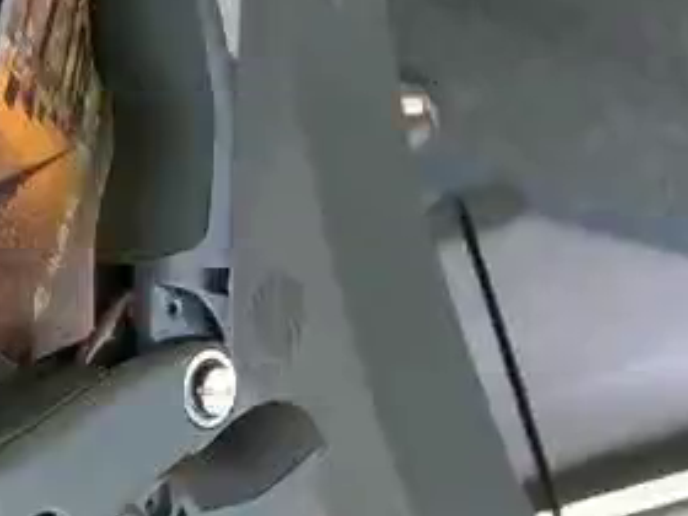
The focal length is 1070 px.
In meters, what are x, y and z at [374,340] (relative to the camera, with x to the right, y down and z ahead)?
(0.027, 0.088, 1.203)

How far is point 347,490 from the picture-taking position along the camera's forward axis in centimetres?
116.2

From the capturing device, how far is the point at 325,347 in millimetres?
1207

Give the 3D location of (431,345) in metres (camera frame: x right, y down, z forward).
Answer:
(0.090, 0.097, 1.266)

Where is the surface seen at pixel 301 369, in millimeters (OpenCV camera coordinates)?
(-54, 124, 1226)

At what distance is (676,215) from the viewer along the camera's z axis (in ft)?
9.154

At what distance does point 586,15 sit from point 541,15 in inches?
3.23

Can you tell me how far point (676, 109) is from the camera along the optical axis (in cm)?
223.8

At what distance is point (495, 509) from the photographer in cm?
119.6

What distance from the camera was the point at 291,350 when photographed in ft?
4.077

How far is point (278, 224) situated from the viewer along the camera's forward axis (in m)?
1.279

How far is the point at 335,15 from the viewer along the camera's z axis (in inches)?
54.83

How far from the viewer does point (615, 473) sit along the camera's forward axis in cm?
546.1
